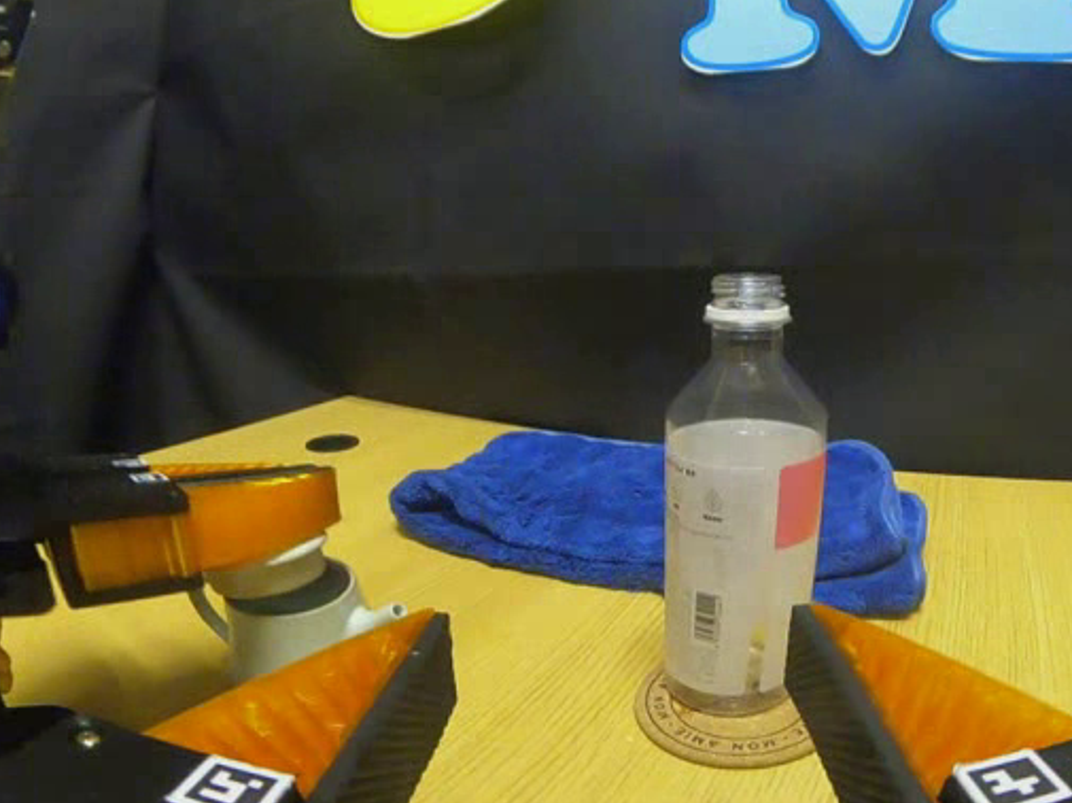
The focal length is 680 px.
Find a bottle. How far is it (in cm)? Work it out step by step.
Pixel: (748, 419)
Endpoints: (667, 490), (822, 496)
Span in pixels = √((822 - 667)² + (496 - 490)²) = 155 px
Actual span ≈ 5.5 cm
Depth = focal length · actual span / span in pixels = 680 · 5.5 / 155 = 24.1 cm
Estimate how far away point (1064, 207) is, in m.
0.440
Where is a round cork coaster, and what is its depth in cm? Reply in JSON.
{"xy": [756, 738], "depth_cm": 22.8}
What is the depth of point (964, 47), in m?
0.452
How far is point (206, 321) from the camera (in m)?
0.758
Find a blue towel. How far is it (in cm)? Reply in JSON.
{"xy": [550, 504], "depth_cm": 43.2}
